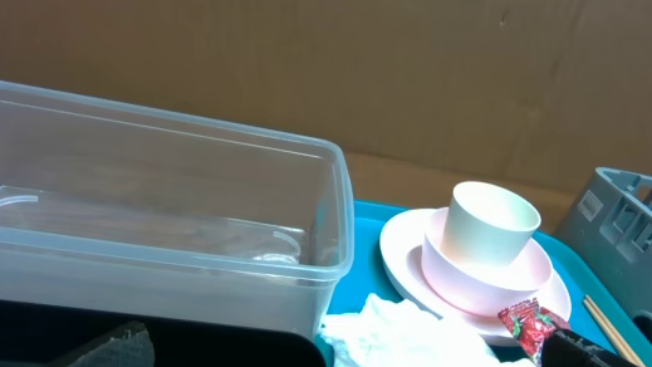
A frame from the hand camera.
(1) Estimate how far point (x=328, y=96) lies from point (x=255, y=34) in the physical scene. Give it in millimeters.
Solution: My estimate is 126 millimetres.
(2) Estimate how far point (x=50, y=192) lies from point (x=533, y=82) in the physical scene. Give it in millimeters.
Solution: My estimate is 601 millimetres.
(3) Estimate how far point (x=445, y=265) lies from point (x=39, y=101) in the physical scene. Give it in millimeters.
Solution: My estimate is 369 millimetres.
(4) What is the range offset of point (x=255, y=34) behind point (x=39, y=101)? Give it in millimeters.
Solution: Around 198 millimetres deeper.
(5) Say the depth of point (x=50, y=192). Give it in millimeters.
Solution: 397 millimetres.
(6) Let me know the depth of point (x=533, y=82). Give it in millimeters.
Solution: 570 millimetres.
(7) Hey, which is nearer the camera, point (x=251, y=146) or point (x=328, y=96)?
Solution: Point (x=251, y=146) is closest.
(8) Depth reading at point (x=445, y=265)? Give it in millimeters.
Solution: Point (x=445, y=265) sits about 334 millimetres away.
